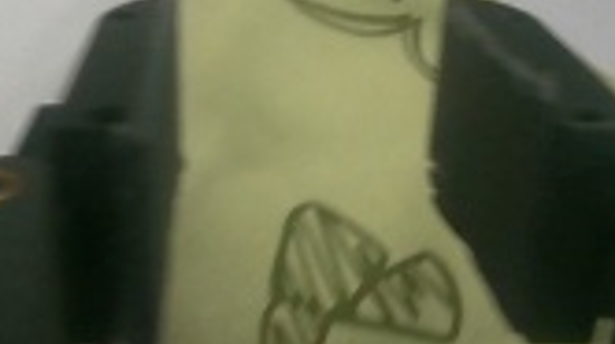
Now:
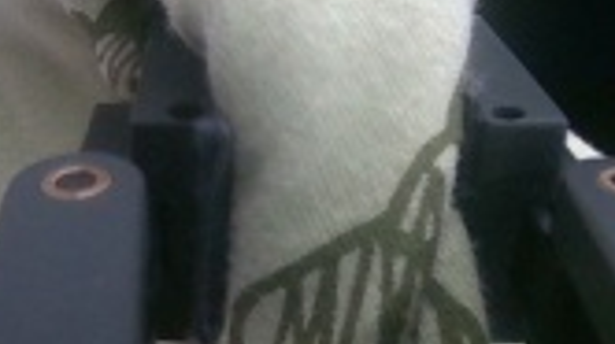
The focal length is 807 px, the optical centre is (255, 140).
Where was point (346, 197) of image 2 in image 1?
moved
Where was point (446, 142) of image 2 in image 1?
moved
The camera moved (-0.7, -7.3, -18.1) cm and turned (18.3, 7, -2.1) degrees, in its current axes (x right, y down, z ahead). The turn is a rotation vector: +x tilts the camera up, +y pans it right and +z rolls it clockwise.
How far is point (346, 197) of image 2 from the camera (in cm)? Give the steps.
Match in image 1: it moved, so can't triangulate
Depth: about 8.2 cm
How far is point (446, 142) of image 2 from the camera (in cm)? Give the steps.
Match in image 1: it moved, so can't triangulate
Depth: about 8.4 cm
